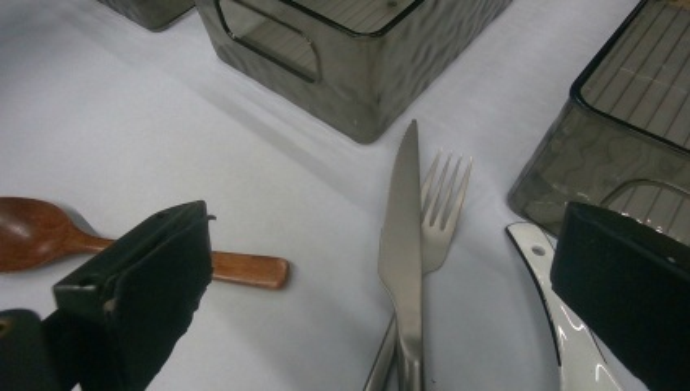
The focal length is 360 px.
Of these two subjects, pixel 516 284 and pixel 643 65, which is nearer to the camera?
pixel 516 284

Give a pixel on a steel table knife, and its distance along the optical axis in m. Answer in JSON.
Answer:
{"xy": [406, 237], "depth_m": 0.174}

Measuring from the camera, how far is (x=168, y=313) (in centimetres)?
7.0

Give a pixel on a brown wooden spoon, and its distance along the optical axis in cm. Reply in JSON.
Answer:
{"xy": [33, 233], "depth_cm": 18.5}

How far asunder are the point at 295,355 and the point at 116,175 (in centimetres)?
15.8

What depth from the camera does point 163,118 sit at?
24.0cm

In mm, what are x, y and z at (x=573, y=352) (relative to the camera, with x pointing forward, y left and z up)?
(143, -93, -64)

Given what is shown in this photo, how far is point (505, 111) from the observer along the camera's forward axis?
227mm

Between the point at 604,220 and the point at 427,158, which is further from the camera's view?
the point at 427,158

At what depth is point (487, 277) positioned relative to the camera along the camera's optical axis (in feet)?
0.56

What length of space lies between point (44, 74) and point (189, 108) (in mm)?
133

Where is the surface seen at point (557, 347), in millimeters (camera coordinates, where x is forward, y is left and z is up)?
(145, -88, -63)

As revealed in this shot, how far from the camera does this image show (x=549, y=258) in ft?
0.54

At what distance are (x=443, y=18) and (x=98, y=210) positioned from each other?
0.743 ft

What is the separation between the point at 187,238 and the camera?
0.07 metres

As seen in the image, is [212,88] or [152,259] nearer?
[152,259]

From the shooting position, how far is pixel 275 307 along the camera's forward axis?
0.17m

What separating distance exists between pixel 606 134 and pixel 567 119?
0.54 inches

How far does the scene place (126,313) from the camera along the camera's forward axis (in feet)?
0.19

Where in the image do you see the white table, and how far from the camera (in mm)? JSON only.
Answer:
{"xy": [122, 106], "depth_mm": 248}

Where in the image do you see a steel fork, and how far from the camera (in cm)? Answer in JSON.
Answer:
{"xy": [440, 217], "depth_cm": 18.6}
